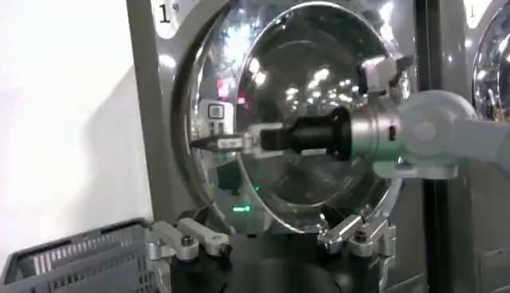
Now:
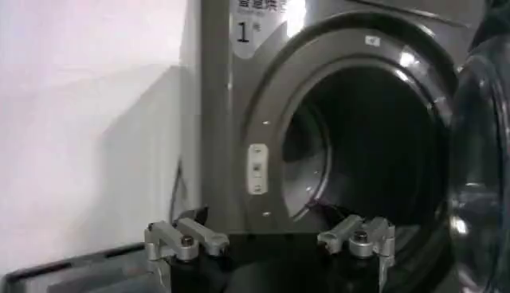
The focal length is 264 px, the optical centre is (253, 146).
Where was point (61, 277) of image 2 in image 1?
[63, 253]
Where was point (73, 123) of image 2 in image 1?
[56, 114]
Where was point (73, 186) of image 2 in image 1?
[64, 172]
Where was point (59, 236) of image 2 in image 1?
[57, 218]
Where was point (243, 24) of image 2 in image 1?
[163, 6]
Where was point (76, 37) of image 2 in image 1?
[46, 31]
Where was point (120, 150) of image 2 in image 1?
[104, 136]
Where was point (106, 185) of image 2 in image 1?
[94, 170]
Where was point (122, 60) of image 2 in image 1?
[95, 50]
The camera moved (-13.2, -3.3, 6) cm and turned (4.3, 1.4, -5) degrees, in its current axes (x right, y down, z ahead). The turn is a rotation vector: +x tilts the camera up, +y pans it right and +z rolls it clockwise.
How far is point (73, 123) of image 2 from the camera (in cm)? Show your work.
Same point in image 1: (56, 114)
Lens distortion: small
Without the rotation = (56, 114) rotated by (-4.3, -1.4, 5) degrees = (50, 116)
Disparity in x = 50 - 73 = -23 px
Pixels from centre = 50 - 253 = -203 px
Depth = (focal length × move right - pixels from centre × move ahead) / disparity = (264 × (-13.2) - (-203) × 6) / (-23) = (-3484.8 - (-1218)) / (-23) = -2266.8 / (-23) = 98.6 cm
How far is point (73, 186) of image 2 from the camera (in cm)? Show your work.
Same point in image 1: (64, 172)
Lens distortion: small
Without the rotation = (64, 172) rotated by (-4.3, -1.4, 5) degrees = (50, 175)
Disparity in x = 50 - 73 = -23 px
Pixels from centre = 50 - 253 = -203 px
Depth = (focal length × move right - pixels from centre × move ahead) / disparity = (264 × (-13.2) - (-203) × 6) / (-23) = (-3484.8 - (-1218)) / (-23) = -2266.8 / (-23) = 98.6 cm
